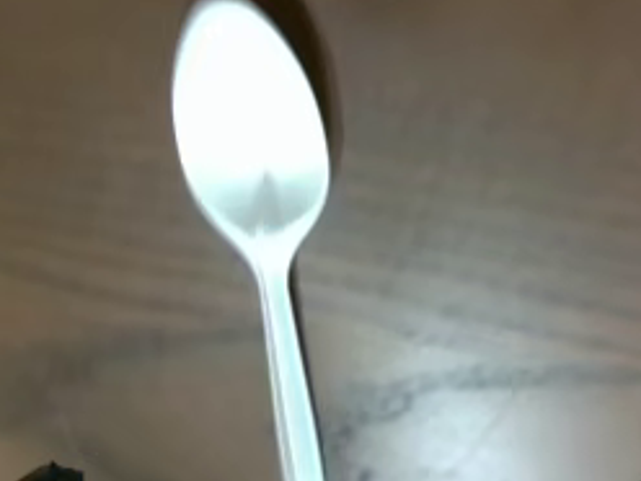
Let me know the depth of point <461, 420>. 23 centimetres
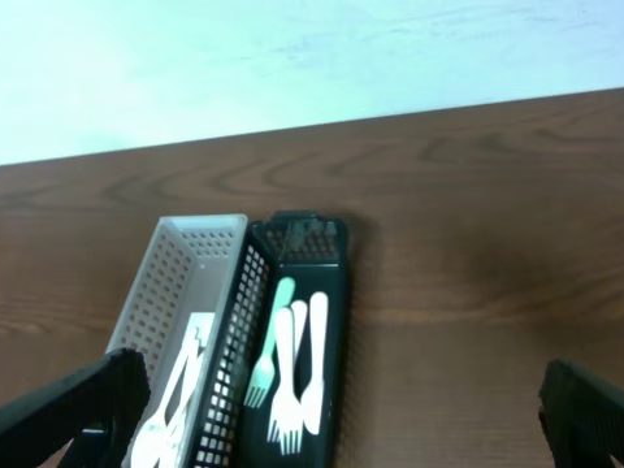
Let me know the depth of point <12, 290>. 67 centimetres
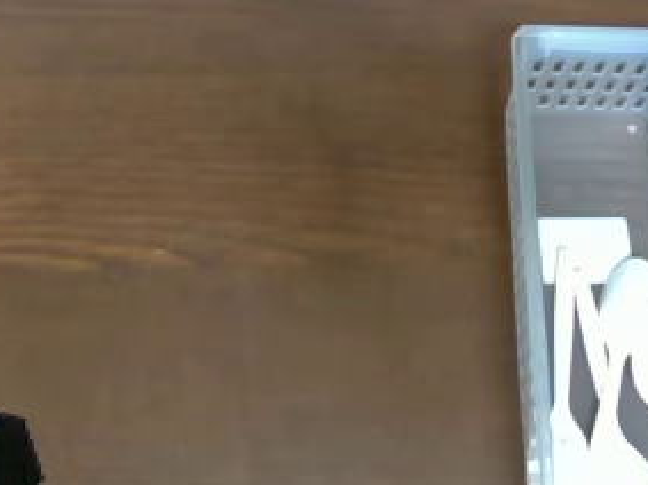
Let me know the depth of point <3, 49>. 54 centimetres
